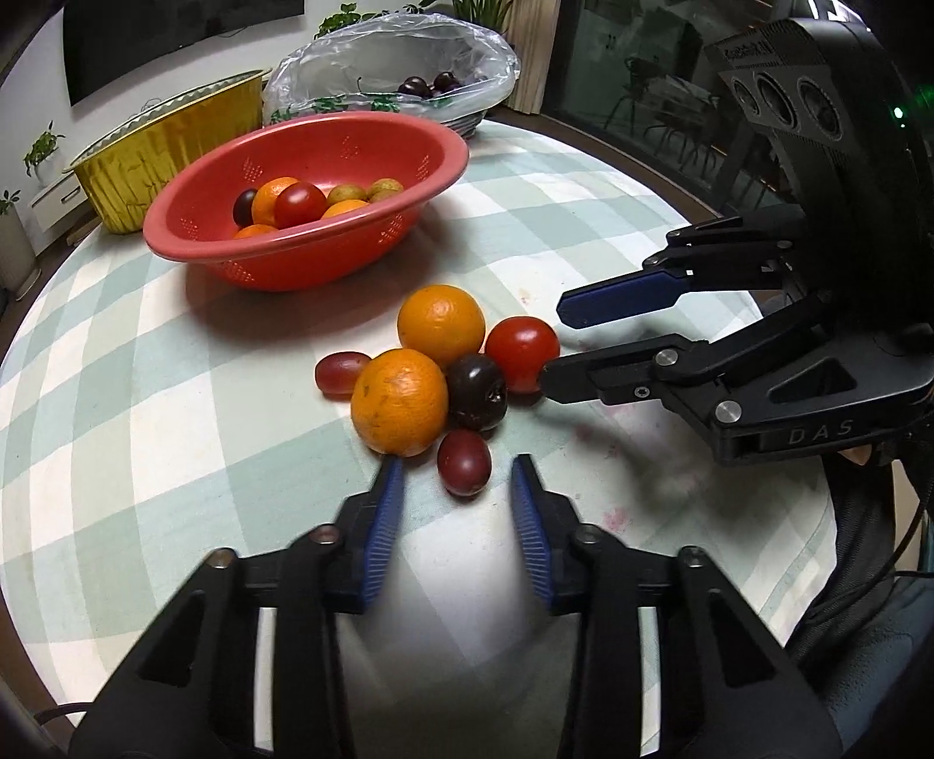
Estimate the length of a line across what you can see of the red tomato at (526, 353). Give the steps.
Actual size ≈ 2.6 cm
Endpoints: (505, 319), (539, 374)
Size in the image = √((539 − 505)² + (374 − 319)²) = 65 px
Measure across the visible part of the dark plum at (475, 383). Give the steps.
Actual size ≈ 2.9 cm
Endpoints: (474, 354), (479, 432)
Size in the image = √((479 − 474)² + (432 − 354)²) = 78 px
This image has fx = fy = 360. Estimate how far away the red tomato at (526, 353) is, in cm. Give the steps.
Depth = focal length × actual size / size in the image = 360 × 2.6 / 65 = 14.4 cm
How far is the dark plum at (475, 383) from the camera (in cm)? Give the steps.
Depth = focal length × actual size / size in the image = 360 × 2.9 / 78 = 13.4 cm
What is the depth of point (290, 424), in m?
0.137
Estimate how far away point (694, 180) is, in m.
1.564
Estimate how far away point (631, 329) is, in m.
0.184
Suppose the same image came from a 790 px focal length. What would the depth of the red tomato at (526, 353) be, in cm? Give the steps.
Depth = focal length × actual size / size in the image = 790 × 2.6 / 65 = 31.6 cm
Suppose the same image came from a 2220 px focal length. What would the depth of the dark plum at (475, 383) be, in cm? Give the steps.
Depth = focal length × actual size / size in the image = 2220 × 2.9 / 78 = 82.5 cm
